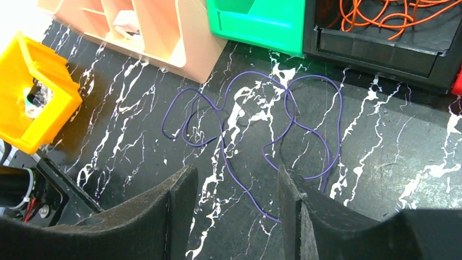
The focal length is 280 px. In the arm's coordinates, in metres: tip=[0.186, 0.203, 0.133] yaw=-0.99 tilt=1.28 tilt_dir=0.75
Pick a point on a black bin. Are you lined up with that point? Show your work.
Black bin: pixel (418, 59)
Where the gripper would land, going straight down: (305, 200)
Error right in the picture: about 0.104 m
Error up in the picture: about 0.087 m
Picture right, in the arm's axes = (cos(yaw), sin(yaw)) = (cos(-0.99), sin(-0.99)) = (0.549, -0.836)
Picture up, in the arm's axes = (-sin(yaw), cos(yaw)) = (0.836, 0.549)
Move = error right * picture right + error up * picture up = 0.104 * (0.549, -0.836) + 0.087 * (0.836, 0.549) = (0.130, -0.039) m
Target = tip + move = (0.186, 0.203) + (0.130, -0.039) = (0.316, 0.164) m
Length of the move = sqrt(0.130^2 + (-0.039)^2) = 0.136 m
Lined up (within 0.02 m)? 0.136 >= 0.02, so no
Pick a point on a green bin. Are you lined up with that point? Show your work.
Green bin: pixel (256, 7)
Where the gripper would land, going straight down: (305, 200)
Error right in the picture: about -0.039 m
Error up in the picture: about 0.232 m
Picture right, in the arm's axes = (cos(yaw), sin(yaw)) = (cos(-0.99), sin(-0.99)) = (0.549, -0.836)
Picture up, in the arm's axes = (-sin(yaw), cos(yaw)) = (0.836, 0.549)
Move = error right * picture right + error up * picture up = -0.039 * (0.549, -0.836) + 0.232 * (0.836, 0.549) = (0.173, 0.160) m
Target = tip + move = (0.186, 0.203) + (0.173, 0.160) = (0.359, 0.363) m
Length of the move = sqrt(0.173^2 + 0.160^2) = 0.236 m
Lined up (within 0.02 m)? 0.236 >= 0.02, so no
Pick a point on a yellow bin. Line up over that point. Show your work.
Yellow bin: pixel (30, 61)
Where the gripper would land, going straight down: (305, 200)
Error right in the picture: about -0.377 m
Error up in the picture: about 0.219 m
Picture right, in the arm's axes = (cos(yaw), sin(yaw)) = (cos(-0.99), sin(-0.99)) = (0.549, -0.836)
Picture up, in the arm's axes = (-sin(yaw), cos(yaw)) = (0.836, 0.549)
Move = error right * picture right + error up * picture up = -0.377 * (0.549, -0.836) + 0.219 * (0.836, 0.549) = (-0.024, 0.435) m
Target = tip + move = (0.186, 0.203) + (-0.024, 0.435) = (0.162, 0.638) m
Length of the move = sqrt((-0.024)^2 + 0.435^2) = 0.436 m
Lined up before moving (within 0.02 m)? 0.436 >= 0.02, so no
